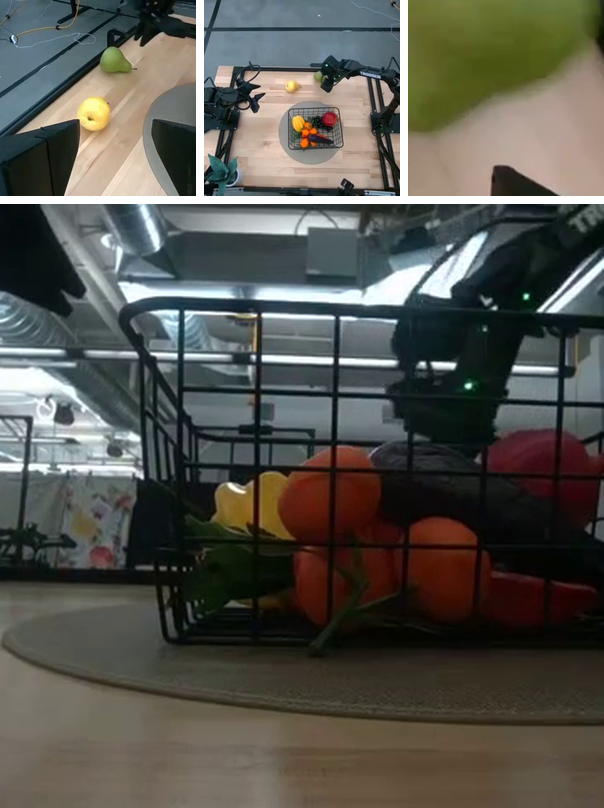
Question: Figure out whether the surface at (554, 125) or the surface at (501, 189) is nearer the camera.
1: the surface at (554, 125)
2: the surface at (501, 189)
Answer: 2

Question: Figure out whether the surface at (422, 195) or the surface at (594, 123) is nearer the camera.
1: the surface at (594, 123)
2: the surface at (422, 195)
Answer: 2

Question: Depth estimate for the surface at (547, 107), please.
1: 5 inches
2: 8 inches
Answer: 2

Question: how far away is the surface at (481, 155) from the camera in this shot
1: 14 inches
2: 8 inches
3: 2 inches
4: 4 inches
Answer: 2

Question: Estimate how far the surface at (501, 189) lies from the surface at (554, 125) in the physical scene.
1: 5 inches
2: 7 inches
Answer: 1

